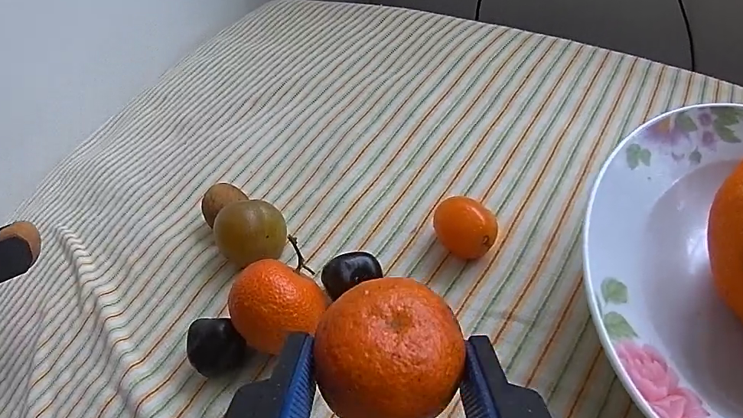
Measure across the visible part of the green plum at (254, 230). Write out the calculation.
True size: about 3.4 cm
Opposite edges: (215, 241), (286, 222)
Size in the image = sqrt((286 - 215)^2 + (241 - 222)^2) = 73 px
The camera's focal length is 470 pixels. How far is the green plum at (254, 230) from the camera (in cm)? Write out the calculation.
Distance = focal length * true size / size in the image = 470 * 3.4 / 73 = 21.9 cm
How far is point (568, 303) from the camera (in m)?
0.17
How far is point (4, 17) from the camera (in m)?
0.26
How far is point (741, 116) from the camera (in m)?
0.17
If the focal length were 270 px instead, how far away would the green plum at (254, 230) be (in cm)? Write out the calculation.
Distance = focal length * true size / size in the image = 270 * 3.4 / 73 = 12.6 cm
